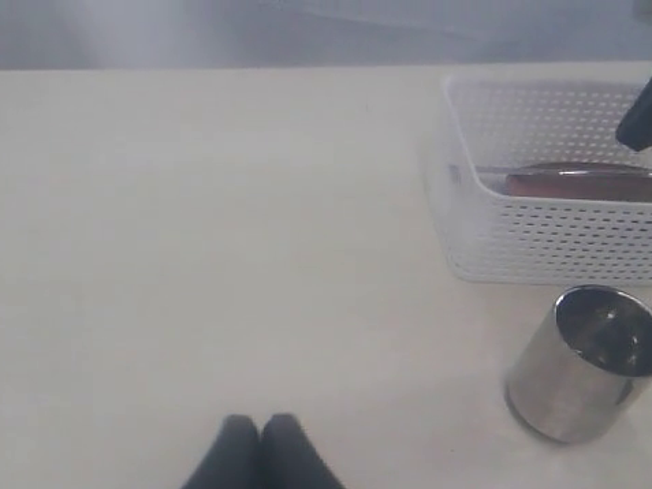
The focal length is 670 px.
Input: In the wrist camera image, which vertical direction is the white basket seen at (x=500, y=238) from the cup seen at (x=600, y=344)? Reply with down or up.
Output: up
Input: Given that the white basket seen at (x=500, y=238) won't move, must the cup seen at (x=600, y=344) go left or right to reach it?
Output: left
